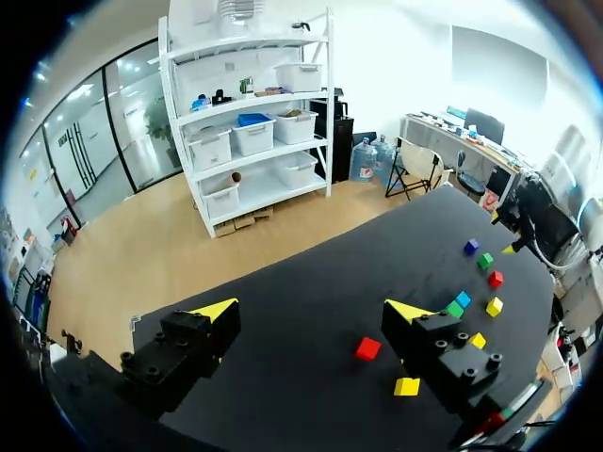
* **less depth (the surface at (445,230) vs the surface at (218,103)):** The surface at (445,230).
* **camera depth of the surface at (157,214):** 1.724 meters.
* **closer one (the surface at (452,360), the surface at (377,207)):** The surface at (452,360).
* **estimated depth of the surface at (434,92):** 1.936 meters.
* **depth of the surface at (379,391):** 0.225 meters.
